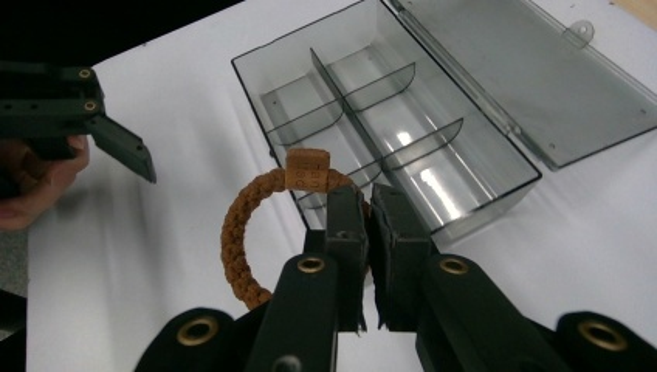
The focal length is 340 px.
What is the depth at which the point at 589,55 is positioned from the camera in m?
0.251

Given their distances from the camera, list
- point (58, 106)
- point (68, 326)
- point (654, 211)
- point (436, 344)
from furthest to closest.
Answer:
point (68, 326), point (654, 211), point (58, 106), point (436, 344)

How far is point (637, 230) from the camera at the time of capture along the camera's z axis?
195 mm

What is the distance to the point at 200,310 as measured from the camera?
0.197ft

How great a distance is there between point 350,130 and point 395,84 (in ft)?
0.160

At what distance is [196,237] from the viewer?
0.242 metres

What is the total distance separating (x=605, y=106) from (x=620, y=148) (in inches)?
1.24

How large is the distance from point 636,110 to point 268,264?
266 millimetres

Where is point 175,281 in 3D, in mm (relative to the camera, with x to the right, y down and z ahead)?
(-104, 65, 230)

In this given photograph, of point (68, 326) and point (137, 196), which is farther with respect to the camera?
point (137, 196)

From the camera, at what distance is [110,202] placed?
26.8 centimetres

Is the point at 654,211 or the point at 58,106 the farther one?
the point at 654,211

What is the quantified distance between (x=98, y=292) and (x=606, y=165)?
353mm

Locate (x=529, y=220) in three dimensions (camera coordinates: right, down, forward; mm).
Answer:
(125, 22, 208)

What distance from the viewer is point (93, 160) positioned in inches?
11.44

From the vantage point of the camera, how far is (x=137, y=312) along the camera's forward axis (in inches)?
8.84

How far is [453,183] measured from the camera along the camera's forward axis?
0.226m
